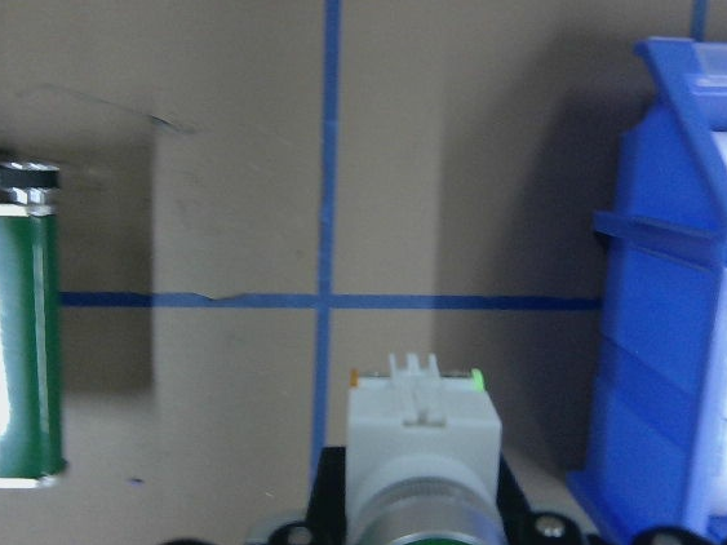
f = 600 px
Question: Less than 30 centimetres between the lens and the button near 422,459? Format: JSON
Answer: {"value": true}

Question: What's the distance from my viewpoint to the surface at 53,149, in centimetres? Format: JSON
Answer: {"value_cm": 36.7}

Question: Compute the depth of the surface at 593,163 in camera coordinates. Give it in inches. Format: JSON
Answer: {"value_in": 15.4}

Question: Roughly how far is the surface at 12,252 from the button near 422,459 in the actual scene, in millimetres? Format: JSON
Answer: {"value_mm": 271}

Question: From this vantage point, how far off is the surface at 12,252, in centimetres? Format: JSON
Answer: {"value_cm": 31.2}

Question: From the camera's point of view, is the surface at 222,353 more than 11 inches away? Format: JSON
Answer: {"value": true}

